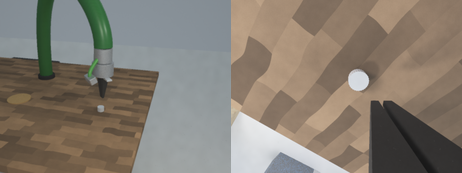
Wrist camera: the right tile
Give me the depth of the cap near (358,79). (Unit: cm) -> 12.3 centimeters
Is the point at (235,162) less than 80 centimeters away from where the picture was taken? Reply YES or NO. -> NO
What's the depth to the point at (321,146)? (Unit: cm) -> 19.1 centimeters
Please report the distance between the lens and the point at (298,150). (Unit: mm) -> 1344 millimeters
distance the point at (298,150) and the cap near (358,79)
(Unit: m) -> 1.690 meters
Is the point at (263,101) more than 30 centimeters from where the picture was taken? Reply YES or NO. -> NO
